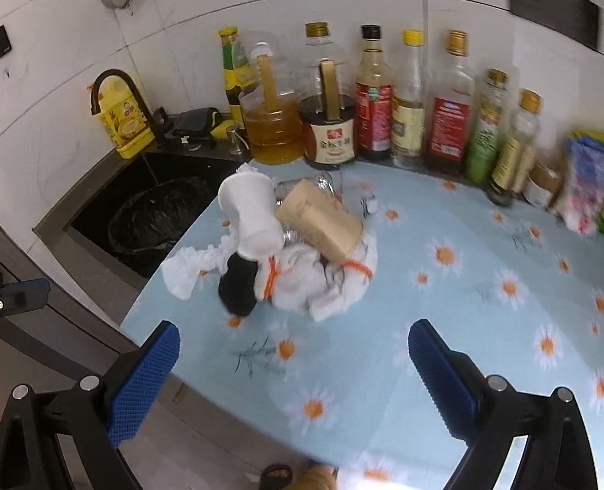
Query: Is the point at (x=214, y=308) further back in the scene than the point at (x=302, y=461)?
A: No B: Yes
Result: A
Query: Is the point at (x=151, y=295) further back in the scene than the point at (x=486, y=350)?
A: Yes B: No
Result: A
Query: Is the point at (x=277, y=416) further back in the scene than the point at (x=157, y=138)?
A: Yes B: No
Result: B
